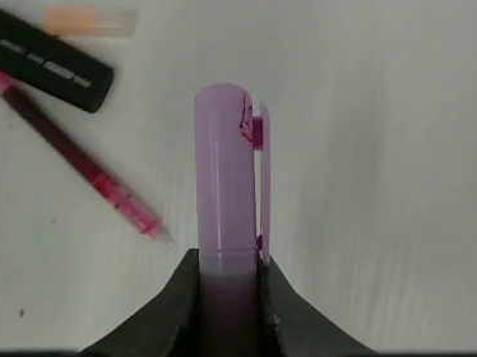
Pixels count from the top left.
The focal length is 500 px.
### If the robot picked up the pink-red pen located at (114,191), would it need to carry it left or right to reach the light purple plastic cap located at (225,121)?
right

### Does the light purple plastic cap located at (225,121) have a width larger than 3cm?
no

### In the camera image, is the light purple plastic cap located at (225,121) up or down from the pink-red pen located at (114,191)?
up

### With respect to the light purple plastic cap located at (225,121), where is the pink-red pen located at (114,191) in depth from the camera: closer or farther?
farther

